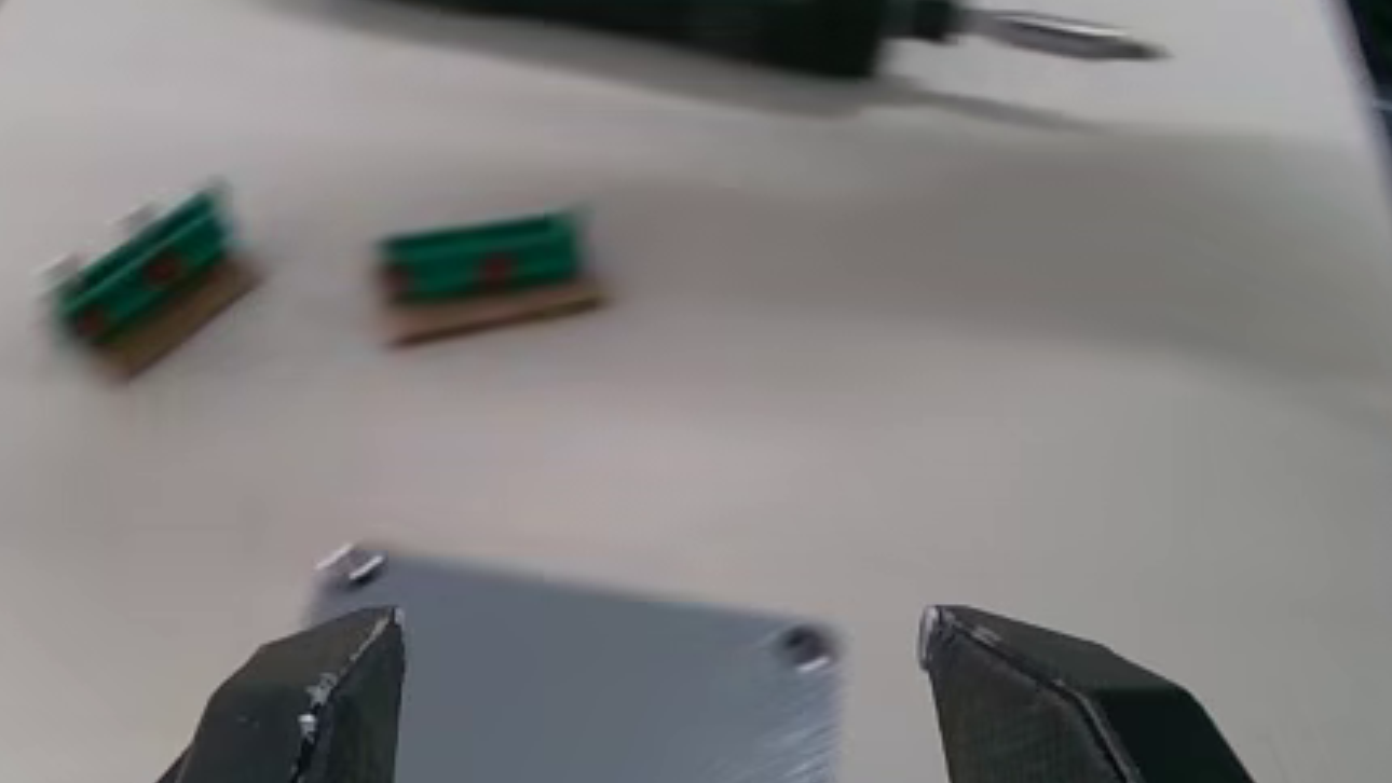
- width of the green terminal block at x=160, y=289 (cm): 2.4
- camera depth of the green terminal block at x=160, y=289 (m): 0.283
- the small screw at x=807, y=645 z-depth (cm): 18.0
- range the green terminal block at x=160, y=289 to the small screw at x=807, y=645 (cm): 17.5
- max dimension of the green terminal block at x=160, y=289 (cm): 4.5
